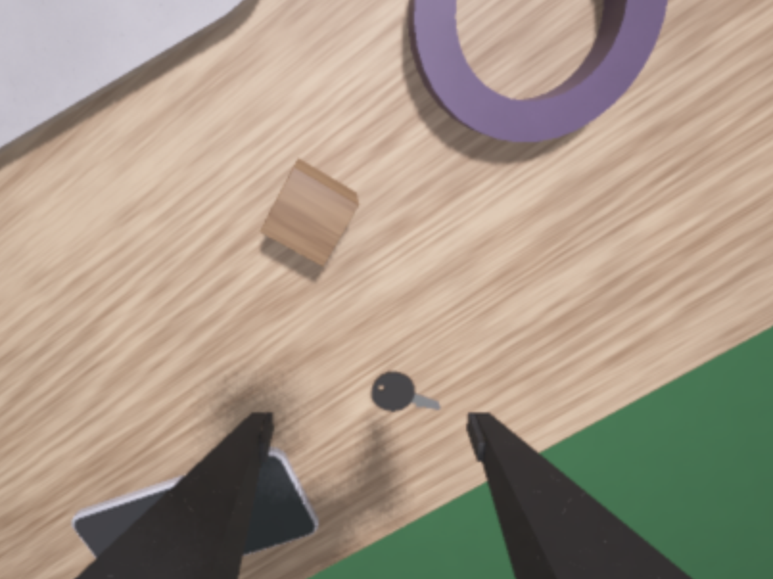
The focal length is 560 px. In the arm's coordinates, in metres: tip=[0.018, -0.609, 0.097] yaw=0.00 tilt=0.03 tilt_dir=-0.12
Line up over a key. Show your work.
Key: pixel (399, 393)
Spot straight below the gripper: (353, 276)
Offset right in the image ≈ 0.029 m
Offset up in the image ≈ -0.076 m
Image right, in the arm's axes = (cos(yaw), sin(yaw)) = (cos(0.00), sin(0.00)) = (1.000, 0.000)
Image up, in the arm's axes = (-sin(yaw), cos(yaw)) = (0.000, 1.000)
Move = offset right × image right + offset up × image up = 0.029 × (1.000, 0.000) + (-0.076) × (0.000, 1.000) = (0.029, -0.076) m
New position = tip + move = (0.018, -0.609) + (0.029, -0.076) = (0.047, -0.685) m
Distance to move = √(0.029² + (-0.076)²) = 0.081 m
Lined up before moving (within 0.02 m)? 0.081 ≥ 0.02, so no
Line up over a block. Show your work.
Block: pixel (311, 213)
Spot straight below the gripper: (353, 276)
Offset right in the image ≈ -0.022 m
Offset up in the image ≈ 0.043 m
Image right, in the arm's axes = (cos(yaw), sin(yaw)) = (cos(0.00), sin(0.00)) = (1.000, 0.000)
Image up, in the arm's axes = (-sin(yaw), cos(yaw)) = (0.000, 1.000)
Move = offset right × image right + offset up × image up = -0.022 × (1.000, 0.000) + 0.043 × (0.000, 1.000) = (-0.022, 0.043) m
New position = tip + move = (0.018, -0.609) + (-0.022, 0.043) = (-0.004, -0.566) m
Distance to move = √((-0.022)² + 0.043²) = 0.048 m
Lined up before moving (within 0.02 m)? 0.048 ≥ 0.02, so no
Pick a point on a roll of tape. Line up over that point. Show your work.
Roll of tape: pixel (551, 114)
Spot straight below the gripper: (353, 276)
Offset right in the image ≈ 0.093 m
Offset up in the image ≈ 0.088 m
Image right, in the arm's axes = (cos(yaw), sin(yaw)) = (cos(0.00), sin(0.00)) = (1.000, 0.000)
Image up, in the arm's axes = (-sin(yaw), cos(yaw)) = (0.000, 1.000)
Move = offset right × image right + offset up × image up = 0.093 × (1.000, 0.000) + 0.088 × (0.000, 1.000) = (0.093, 0.088) m
New position = tip + move = (0.018, -0.609) + (0.093, 0.088) = (0.111, -0.521) m
Distance to move = √(0.093² + 0.088²) = 0.128 m
Lined up before moving (within 0.02 m)? 0.128 ≥ 0.02, so no
